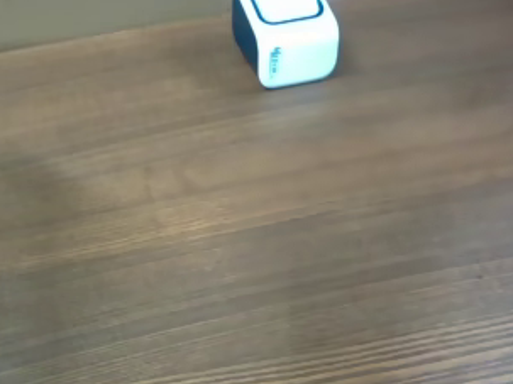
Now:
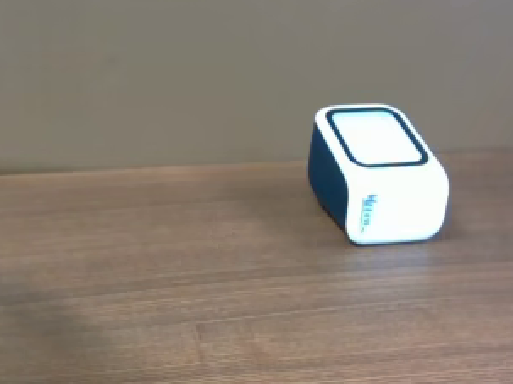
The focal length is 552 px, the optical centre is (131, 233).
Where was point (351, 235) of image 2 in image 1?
[263, 82]
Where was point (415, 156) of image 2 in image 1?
[314, 9]
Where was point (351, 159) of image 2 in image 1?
[260, 19]
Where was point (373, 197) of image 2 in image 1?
[278, 49]
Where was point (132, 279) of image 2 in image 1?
[94, 138]
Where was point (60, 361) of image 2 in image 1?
[48, 205]
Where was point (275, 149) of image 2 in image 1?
[208, 5]
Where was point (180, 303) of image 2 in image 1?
[131, 153]
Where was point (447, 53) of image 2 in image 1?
out of view
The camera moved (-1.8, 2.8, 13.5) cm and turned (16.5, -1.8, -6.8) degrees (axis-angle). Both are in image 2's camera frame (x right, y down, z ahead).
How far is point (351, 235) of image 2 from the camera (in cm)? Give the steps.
In image 1: (263, 82)
Lens distortion: small
With the camera's turn undone = (263, 82) rotated by (-16.5, 1.8, 6.8) degrees = (284, 261)
Shift in x = 284 − 351 = -67 px
Pixels from centre = 284 − 131 = 153 px
Depth = (focal length × move right − pixels from centre × move ahead) ÷ shift = (552 × (-1.8) − 153 × 13.5) ÷ (-67) = (-993.6 − 2065.5) ÷ (-67) = -3059.1 ÷ (-67) = 45.7 cm
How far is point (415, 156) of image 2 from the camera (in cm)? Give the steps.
In image 1: (314, 9)
Lens distortion: small
With the camera's turn undone = (314, 9) rotated by (-16.5, 1.8, 6.8) degrees = (336, 200)
Shift in x = 336 − 415 = -79 px
Pixels from centre = 336 − 131 = 205 px
Depth = (focal length × move right − pixels from centre × move ahead) ÷ shift = (552 × (-1.8) − 205 × 13.5) ÷ (-79) = (-993.6 − 2767.5) ÷ (-79) = -3761.1 ÷ (-79) = 47.6 cm
